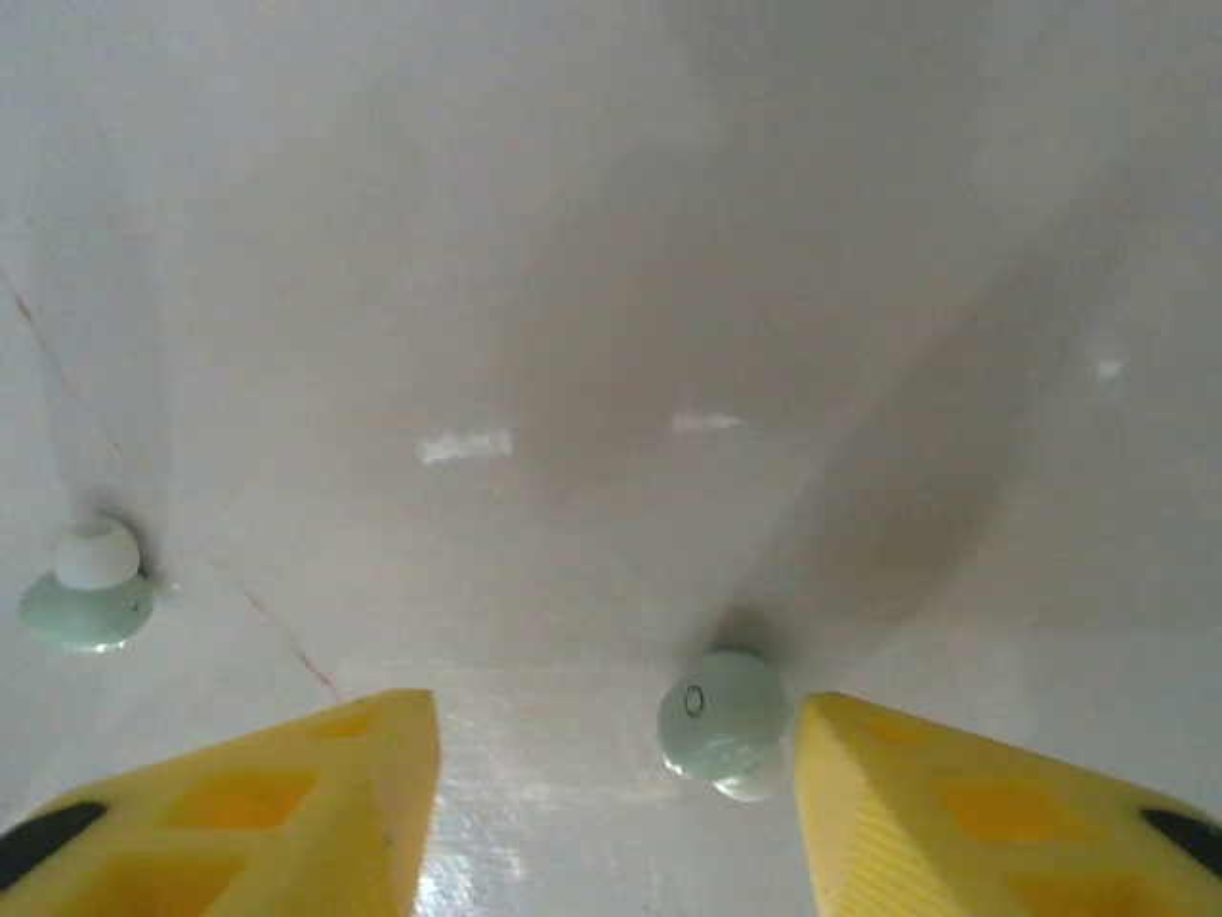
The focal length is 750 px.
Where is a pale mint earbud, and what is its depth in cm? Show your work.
Pixel: (720, 717)
Endpoints: (678, 772), (767, 665)
Apparent size = sqrt((767 - 678)^2 + (772 - 665)^2) = 139 px
True size: about 2.0 cm
Depth = focal length * true size / apparent size = 750 * 2.0 / 139 = 10.8 cm
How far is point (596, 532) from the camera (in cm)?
10.4
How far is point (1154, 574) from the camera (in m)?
0.09
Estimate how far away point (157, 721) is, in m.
0.16
